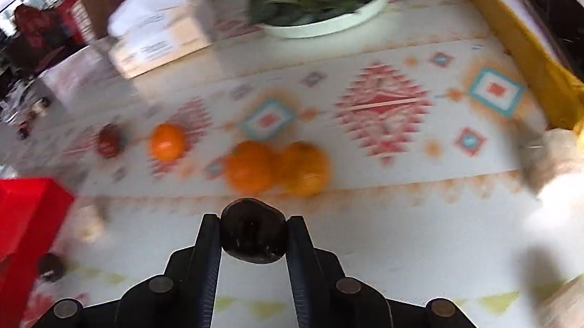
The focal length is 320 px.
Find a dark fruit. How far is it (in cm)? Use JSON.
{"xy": [252, 229], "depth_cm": 11.3}
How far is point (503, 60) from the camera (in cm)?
19.1
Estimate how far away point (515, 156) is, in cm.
14.4
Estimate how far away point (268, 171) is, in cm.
19.7
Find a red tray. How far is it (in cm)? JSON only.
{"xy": [20, 215], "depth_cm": 33.4}
